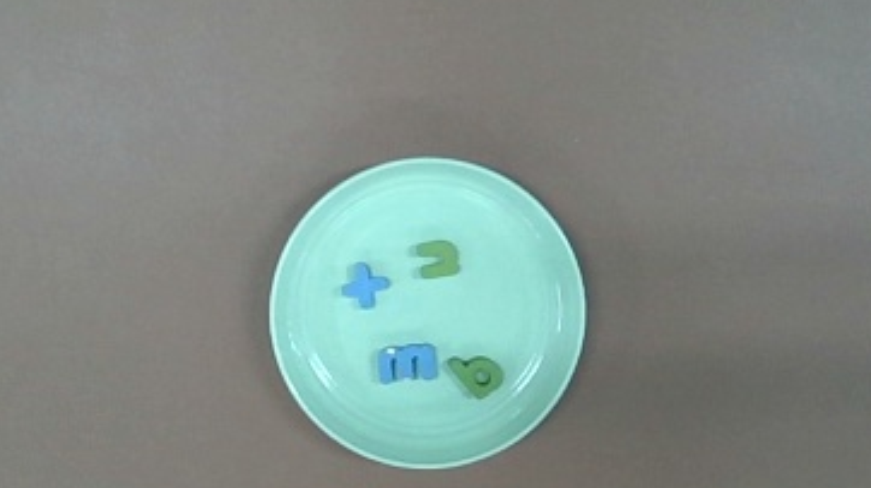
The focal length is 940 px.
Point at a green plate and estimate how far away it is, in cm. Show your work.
Pixel: (427, 299)
Edges: (270, 313), (583, 313)
Apparent size = 583 - 270 = 313 px
True size ~ 19.9 cm
Distance from the camera = focal length * true size / apparent size = 940 * 19.9 / 313 = 59.8 cm
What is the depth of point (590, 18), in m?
0.59
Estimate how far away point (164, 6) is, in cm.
59.6
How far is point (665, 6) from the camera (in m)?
0.59
